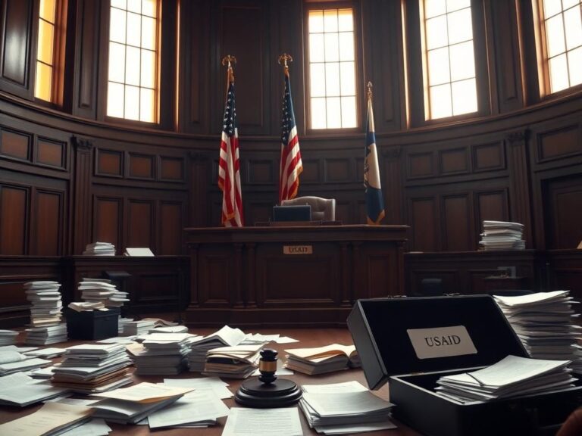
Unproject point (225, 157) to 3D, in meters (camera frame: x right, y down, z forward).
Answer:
(-0.89, -0.82, 6.23)

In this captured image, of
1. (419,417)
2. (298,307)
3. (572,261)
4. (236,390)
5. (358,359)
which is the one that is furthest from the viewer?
(572,261)

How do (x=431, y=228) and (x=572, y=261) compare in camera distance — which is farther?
(x=431, y=228)

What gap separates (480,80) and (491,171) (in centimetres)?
142

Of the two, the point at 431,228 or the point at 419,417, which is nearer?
the point at 419,417

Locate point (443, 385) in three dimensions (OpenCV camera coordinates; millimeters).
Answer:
(467, 513, 1398)

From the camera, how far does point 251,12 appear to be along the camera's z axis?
762cm

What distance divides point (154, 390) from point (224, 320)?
2738 millimetres

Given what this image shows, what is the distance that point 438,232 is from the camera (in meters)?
6.98

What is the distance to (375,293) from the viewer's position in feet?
15.2

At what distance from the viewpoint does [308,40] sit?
773 cm

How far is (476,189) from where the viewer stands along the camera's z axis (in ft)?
22.1

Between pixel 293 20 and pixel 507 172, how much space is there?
4174 millimetres

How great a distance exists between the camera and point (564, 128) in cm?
585

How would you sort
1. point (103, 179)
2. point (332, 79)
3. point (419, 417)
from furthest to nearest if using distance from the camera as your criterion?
point (332, 79) > point (103, 179) > point (419, 417)

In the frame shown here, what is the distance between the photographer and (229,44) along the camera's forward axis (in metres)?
7.55

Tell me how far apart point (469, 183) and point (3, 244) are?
6.25 meters

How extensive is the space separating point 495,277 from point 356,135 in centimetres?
316

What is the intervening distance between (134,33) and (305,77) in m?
2.78

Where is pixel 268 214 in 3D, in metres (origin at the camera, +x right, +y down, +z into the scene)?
(-0.36, -0.05, 7.36)

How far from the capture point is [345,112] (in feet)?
25.3

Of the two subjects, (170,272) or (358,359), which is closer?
(358,359)

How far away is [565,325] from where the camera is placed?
1755 millimetres
